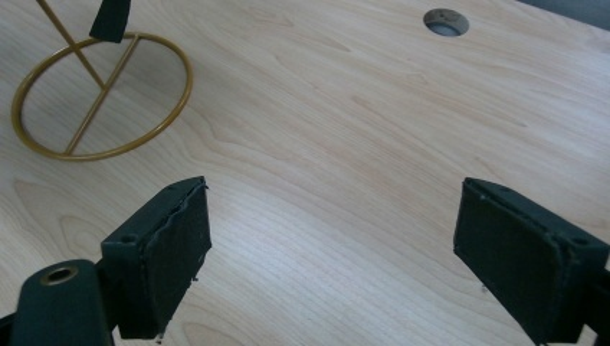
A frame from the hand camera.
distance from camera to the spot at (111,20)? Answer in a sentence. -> In this image, the depth of the spot at (111,20) is roughly 166 millimeters.
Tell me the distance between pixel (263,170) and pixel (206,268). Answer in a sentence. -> Measured point to point, pixel (263,170) and pixel (206,268) are 84 millimeters apart.
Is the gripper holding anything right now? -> No, its jaws are empty.
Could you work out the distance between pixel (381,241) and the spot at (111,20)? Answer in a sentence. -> The Euclidean distance from pixel (381,241) to the spot at (111,20) measures 212 millimeters.
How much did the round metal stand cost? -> Can't tell from the photo.
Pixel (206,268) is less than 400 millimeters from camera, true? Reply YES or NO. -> YES
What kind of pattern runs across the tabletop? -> A light wood grain.
